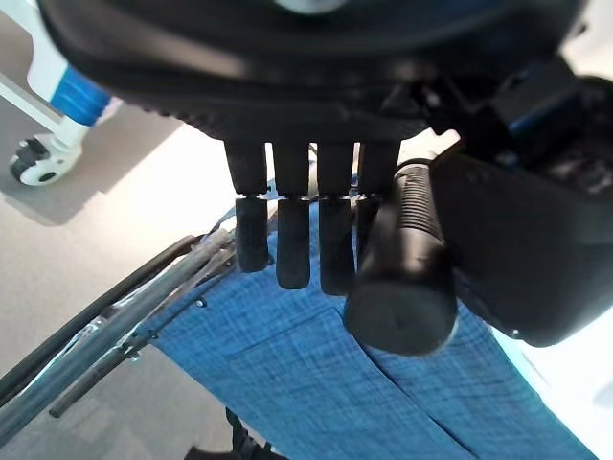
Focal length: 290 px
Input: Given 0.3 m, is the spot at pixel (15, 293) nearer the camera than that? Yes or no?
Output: No.
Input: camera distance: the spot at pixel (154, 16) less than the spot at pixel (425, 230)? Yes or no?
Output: Yes.
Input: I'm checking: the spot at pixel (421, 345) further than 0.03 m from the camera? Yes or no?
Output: Yes.
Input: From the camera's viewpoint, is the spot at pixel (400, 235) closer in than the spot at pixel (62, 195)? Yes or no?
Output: Yes.
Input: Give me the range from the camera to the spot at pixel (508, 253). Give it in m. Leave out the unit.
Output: 0.061
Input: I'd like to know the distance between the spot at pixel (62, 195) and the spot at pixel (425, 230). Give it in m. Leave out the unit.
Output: 0.977
